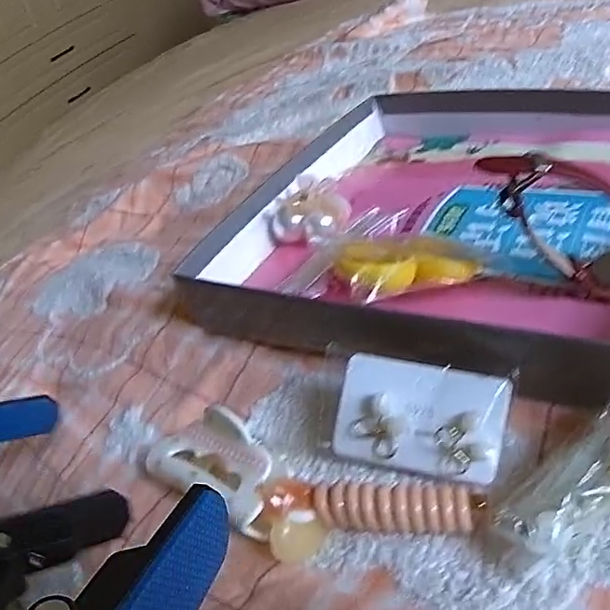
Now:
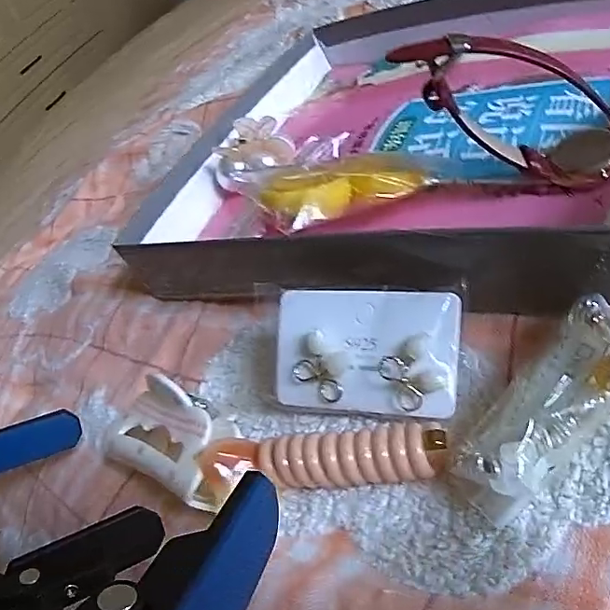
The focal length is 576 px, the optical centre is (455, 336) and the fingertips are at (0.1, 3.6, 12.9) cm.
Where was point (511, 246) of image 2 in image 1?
[557, 348]
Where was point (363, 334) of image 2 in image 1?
[422, 403]
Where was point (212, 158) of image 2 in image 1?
[270, 206]
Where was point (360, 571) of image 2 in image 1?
[400, 605]
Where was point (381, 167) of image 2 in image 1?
[442, 252]
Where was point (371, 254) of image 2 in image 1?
[434, 334]
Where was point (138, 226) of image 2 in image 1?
[197, 259]
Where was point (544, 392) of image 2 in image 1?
[578, 474]
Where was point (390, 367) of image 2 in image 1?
[444, 436]
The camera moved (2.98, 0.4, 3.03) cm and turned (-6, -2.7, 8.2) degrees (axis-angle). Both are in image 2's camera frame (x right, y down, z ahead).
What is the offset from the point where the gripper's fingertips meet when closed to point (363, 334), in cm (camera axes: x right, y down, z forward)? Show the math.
In image 1: (422, 403)
Lens distortion: small
With the camera's turn undone = (422, 403) rotated by (6, 2.7, -8.2) degrees = (455, 345)
Disparity in x = 455 - 363 = 92 px
Pixels from centre = 455 - 455 = 0 px
Depth = (focal length * move right - pixels from centre * move ahead) / disparity = (576 * 2.98 - 0 * 3.03) / 92 = (1716.48 - 0) / 92 = 1716.48 / 92 = 18.7 cm
Right of the camera = (x - centre x) * depth / focal length = (363 - 455) * 18.7 / 576 = -3.0 cm
Down from the camera = (y - centre y) * depth / focal length = (334 - 336) * 18.7 / 576 = -0.1 cm
From the fingertips = (right, down, depth) - fingertips = (-3.0, -0.1, 18.7) - (0.1, 3.6, 12.9) = (-3.1, -3.7, 5.8) cm
Between the fingers? no
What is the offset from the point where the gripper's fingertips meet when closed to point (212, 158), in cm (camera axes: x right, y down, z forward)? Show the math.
In image 1: (270, 206)
Lens distortion: too large to triangulate
Depth ~ 30.1 cm
Right of the camera ~ -14.1 cm
Down from the camera ~ -10.4 cm
From the fingertips = (right, down, depth) - fingertips = (-14.1, -10.4, 30.1) - (0.1, 3.6, 12.9) = (-14.2, -14.0, 17.2) cm
Between the fingers? no
